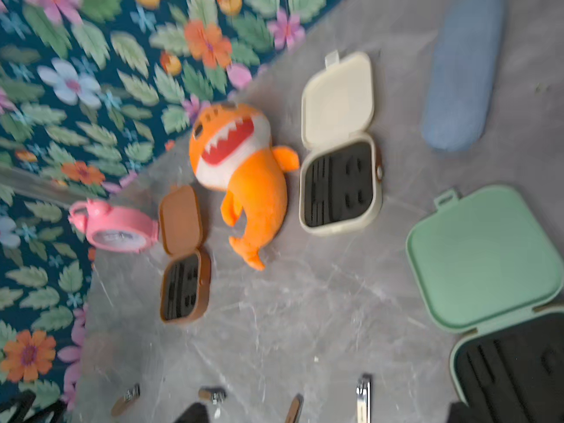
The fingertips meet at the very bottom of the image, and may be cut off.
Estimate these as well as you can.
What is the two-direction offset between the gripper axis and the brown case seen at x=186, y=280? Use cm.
21.0 to the left; 16.0 down
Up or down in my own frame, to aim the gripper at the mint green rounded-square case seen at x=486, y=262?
down
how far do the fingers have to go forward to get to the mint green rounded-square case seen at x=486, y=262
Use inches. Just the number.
6.3
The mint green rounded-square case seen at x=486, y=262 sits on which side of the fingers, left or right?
right
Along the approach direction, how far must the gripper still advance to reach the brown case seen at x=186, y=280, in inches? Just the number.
13.7
